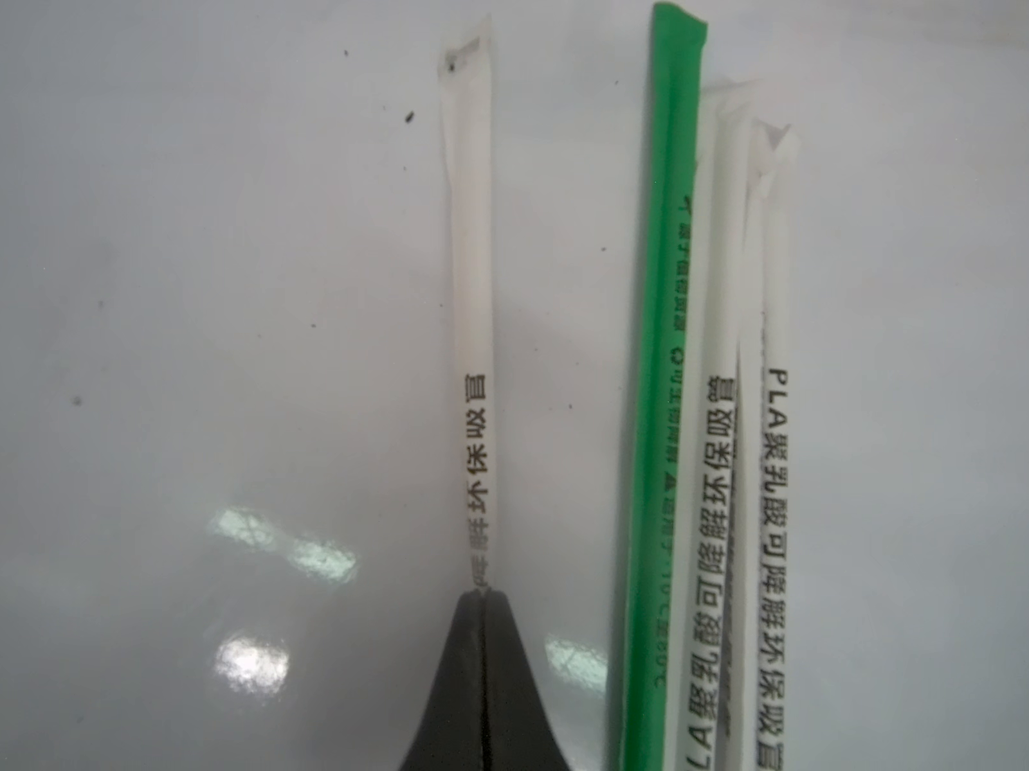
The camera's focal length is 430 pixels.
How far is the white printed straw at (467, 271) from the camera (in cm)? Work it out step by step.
Real span ≈ 12.3 cm
Opposite edges: (464, 43), (472, 574)
Span in the image = sqrt((472 - 464)^2 + (574 - 43)^2) = 531 px
Distance = focal length * real span / span in the image = 430 * 12.3 / 531 = 10.0 cm
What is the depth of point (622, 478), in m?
0.107
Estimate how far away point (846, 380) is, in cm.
11.9
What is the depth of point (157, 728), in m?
0.088
